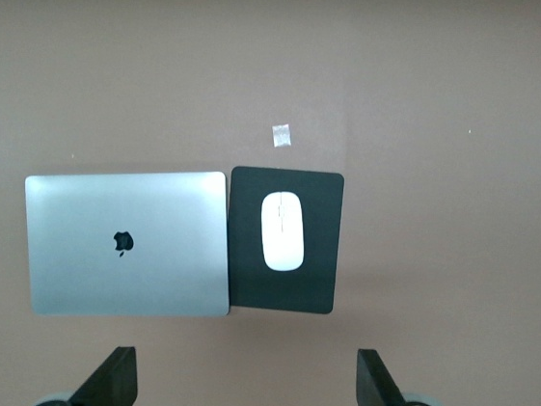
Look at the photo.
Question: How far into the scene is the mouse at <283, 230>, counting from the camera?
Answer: 540 mm

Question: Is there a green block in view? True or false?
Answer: false

